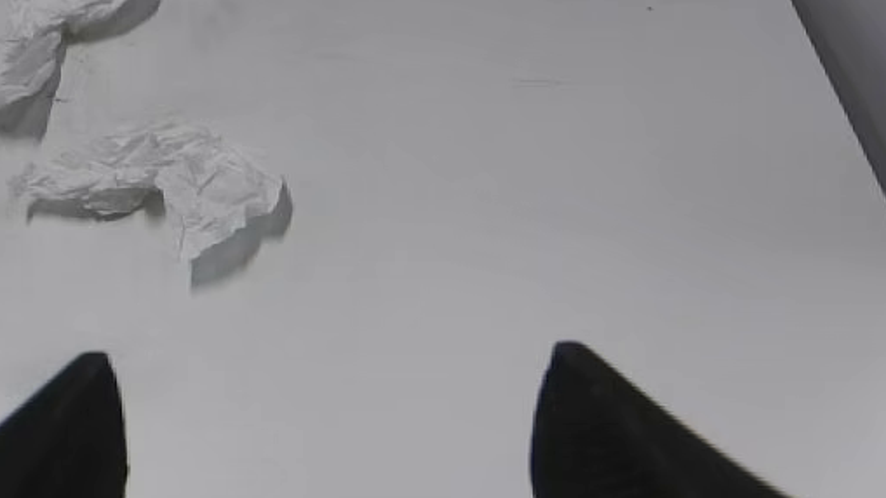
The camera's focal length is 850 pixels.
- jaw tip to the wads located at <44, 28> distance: 388 mm
